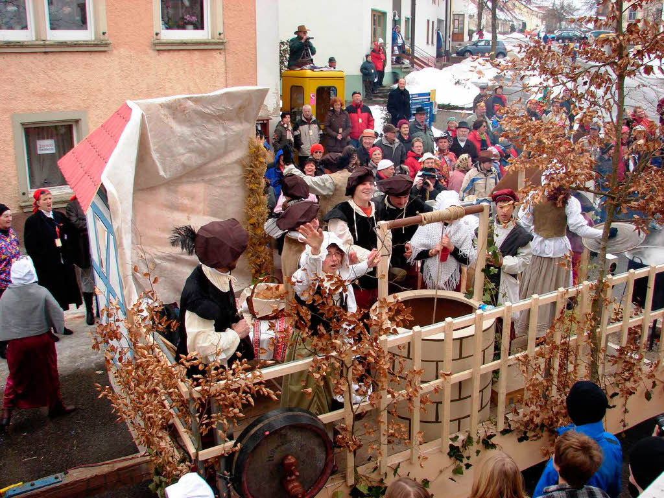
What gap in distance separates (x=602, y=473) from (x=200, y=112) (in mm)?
4485

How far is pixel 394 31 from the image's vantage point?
88.5 feet

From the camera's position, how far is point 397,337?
13.1 ft

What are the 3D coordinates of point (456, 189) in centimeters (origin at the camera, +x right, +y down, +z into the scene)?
(182, -88, 961)

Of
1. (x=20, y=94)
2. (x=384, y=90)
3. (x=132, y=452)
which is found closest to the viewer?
(x=132, y=452)

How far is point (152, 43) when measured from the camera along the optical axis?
11016 millimetres

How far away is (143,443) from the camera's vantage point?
3.97m

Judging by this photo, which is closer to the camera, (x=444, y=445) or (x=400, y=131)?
(x=444, y=445)

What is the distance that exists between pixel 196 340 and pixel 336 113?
10333 millimetres

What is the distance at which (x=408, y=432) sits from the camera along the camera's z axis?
176 inches

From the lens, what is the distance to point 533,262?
6.56 meters

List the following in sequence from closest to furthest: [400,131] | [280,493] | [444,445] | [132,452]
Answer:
[280,493], [444,445], [132,452], [400,131]

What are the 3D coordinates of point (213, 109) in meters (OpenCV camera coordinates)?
(-1.12, -1.32, 6.23)

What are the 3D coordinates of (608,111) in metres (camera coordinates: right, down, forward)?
(1.84, -0.92, 4.39)

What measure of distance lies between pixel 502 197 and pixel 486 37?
4593 centimetres

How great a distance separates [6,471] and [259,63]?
29.3ft

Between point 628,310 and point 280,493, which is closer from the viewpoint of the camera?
point 280,493

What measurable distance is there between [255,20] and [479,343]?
30.7 ft

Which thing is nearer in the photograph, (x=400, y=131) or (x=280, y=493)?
(x=280, y=493)

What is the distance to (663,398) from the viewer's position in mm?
5613

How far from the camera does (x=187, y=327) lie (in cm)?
391

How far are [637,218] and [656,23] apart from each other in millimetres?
1282

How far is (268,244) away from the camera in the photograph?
22.8 ft
